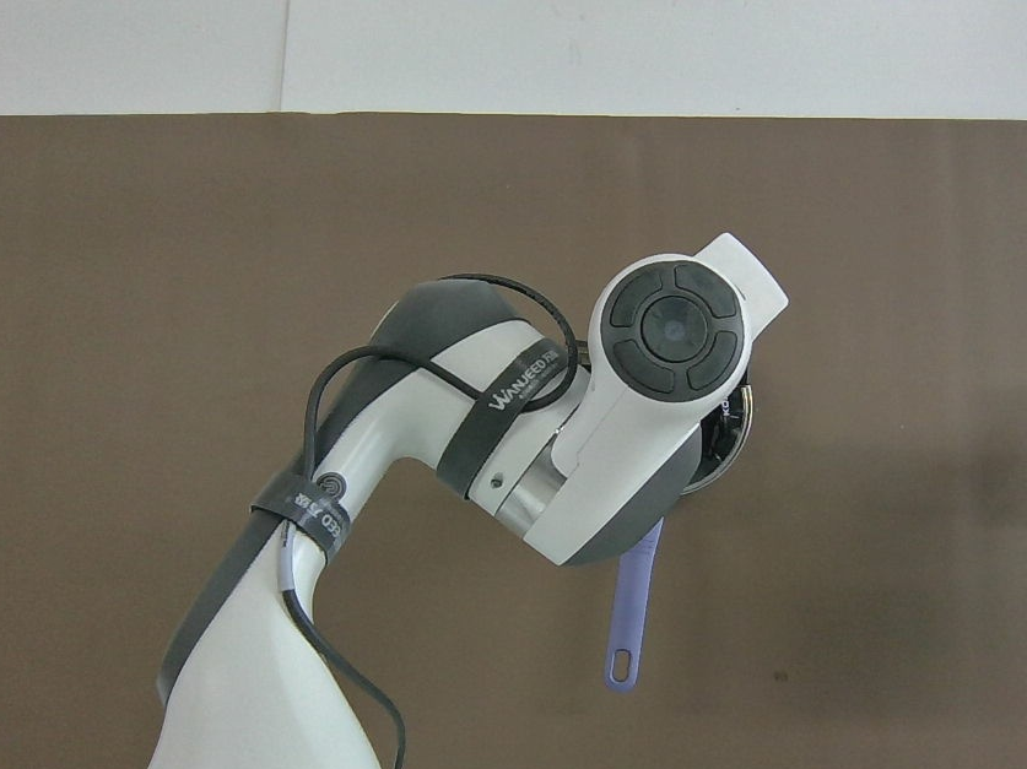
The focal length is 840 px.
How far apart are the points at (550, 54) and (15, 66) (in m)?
0.597
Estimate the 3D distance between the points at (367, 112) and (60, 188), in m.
0.346
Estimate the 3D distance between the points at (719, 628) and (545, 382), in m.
0.489
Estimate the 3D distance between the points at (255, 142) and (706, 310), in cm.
74.0
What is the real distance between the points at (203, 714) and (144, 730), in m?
0.583
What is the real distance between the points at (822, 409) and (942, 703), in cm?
32.2
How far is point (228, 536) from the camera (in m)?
0.854
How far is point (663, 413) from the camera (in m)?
0.406
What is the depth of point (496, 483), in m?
0.441
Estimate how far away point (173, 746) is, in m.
0.349
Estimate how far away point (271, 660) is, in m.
0.367
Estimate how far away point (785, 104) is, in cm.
93.7
